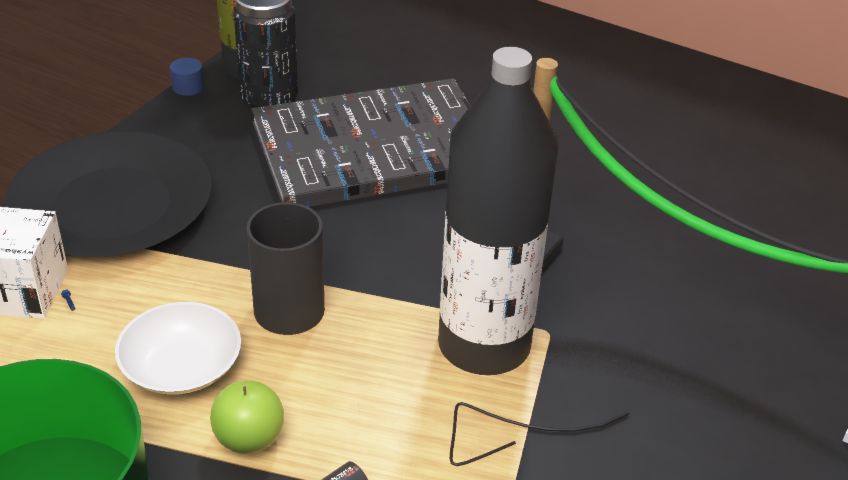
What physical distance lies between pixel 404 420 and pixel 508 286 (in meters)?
0.151

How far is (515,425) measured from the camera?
3.355ft

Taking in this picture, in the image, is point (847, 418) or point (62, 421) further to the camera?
point (847, 418)

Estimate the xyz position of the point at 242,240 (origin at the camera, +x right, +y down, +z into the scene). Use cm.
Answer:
(-18.6, 0.1, 119.8)

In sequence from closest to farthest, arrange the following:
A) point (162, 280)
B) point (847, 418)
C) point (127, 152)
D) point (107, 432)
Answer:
point (107, 432)
point (847, 418)
point (162, 280)
point (127, 152)

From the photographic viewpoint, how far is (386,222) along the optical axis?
4.029ft

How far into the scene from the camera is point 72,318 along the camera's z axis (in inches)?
43.42

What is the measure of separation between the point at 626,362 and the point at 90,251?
531mm

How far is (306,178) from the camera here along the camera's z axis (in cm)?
124.8

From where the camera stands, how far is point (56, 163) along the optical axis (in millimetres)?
1260

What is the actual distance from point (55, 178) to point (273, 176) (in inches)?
9.10

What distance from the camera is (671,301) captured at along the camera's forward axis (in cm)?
115.1

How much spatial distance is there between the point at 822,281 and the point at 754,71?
0.392 meters

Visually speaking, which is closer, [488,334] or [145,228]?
[488,334]

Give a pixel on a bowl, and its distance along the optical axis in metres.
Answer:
(178, 347), 1.074 metres

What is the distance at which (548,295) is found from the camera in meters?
1.152

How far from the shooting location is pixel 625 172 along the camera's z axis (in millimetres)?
1070

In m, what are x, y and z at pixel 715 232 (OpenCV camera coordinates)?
(0.261, -0.007, 1.047)
